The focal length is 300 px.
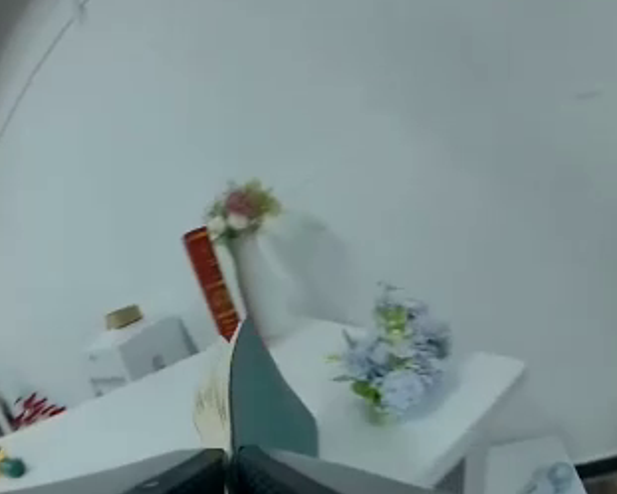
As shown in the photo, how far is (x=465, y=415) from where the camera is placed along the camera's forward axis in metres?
0.26

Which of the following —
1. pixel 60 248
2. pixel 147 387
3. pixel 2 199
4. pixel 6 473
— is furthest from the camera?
pixel 2 199

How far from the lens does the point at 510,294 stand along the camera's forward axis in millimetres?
684

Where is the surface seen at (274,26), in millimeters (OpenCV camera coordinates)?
(-62, -584, 726)

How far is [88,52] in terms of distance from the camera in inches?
35.76

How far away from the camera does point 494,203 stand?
0.67 metres

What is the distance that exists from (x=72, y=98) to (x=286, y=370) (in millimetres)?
1345

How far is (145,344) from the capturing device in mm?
809

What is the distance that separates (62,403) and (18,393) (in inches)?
43.61

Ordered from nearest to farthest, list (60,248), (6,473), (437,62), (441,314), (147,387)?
(6,473) → (147,387) → (437,62) → (441,314) → (60,248)

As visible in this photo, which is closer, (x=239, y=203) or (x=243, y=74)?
(x=239, y=203)

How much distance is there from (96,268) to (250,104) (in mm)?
933

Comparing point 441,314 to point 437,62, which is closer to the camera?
point 437,62

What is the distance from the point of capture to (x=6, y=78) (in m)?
1.10

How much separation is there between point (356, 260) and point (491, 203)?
1.126ft

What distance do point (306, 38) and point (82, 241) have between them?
1150 millimetres

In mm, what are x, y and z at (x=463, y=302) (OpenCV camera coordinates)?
(382, 124, 717)

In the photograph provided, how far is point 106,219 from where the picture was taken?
101.1cm

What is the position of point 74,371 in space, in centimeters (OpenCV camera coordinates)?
(-134.5, 70.4, 130.0)

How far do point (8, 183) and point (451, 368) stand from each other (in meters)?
2.15

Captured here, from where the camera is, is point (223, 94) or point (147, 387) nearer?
point (147, 387)

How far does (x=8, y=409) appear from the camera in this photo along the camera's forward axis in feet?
6.46

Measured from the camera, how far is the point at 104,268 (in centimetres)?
106.3
